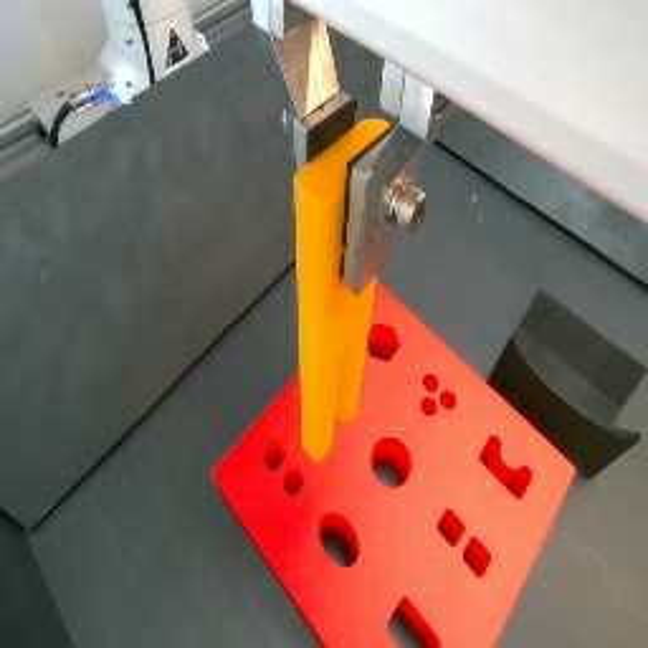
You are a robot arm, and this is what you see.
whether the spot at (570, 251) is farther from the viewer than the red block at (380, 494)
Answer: yes
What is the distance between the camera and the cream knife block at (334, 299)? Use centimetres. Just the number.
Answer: not in frame
